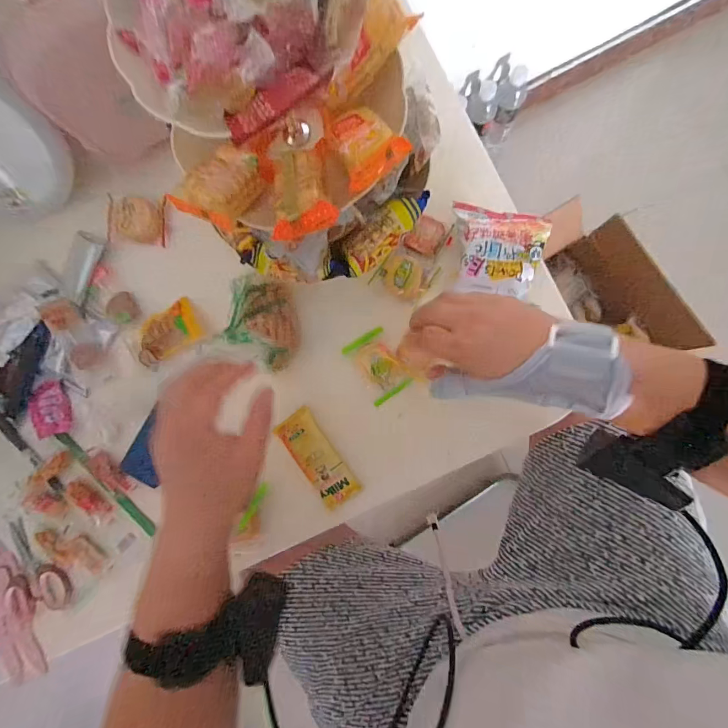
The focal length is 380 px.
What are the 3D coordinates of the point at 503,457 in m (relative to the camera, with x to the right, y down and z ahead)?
(0.338, 0.228, 0.912)

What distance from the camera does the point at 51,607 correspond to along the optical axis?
1.455ft

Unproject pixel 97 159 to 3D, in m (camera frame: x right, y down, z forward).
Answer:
(-0.308, -0.237, 0.435)

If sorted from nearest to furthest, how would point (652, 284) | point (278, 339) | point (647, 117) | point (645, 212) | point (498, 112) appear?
point (278, 339)
point (652, 284)
point (498, 112)
point (647, 117)
point (645, 212)

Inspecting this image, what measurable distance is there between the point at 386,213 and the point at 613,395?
240 millimetres

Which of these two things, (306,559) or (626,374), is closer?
(626,374)

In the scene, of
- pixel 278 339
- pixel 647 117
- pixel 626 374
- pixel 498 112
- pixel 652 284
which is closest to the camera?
pixel 626 374

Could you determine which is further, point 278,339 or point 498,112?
point 498,112

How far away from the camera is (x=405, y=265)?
417mm

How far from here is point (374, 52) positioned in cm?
27.8

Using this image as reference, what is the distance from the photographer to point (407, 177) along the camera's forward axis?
0.387 meters

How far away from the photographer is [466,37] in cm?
109.1

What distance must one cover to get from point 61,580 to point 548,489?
0.592 metres

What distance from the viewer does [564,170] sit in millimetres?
1079

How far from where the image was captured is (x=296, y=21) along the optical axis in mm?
195

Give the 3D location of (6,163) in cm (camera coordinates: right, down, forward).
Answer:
(-60.5, -33.9, 63.7)

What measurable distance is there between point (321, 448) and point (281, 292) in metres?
0.180

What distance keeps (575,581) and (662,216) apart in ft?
3.405

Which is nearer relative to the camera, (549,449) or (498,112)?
(549,449)

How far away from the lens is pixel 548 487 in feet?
1.503

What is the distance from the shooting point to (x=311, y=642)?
43.1cm

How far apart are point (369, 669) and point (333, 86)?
57.0cm

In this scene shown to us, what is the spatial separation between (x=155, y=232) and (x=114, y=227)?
1.91 inches
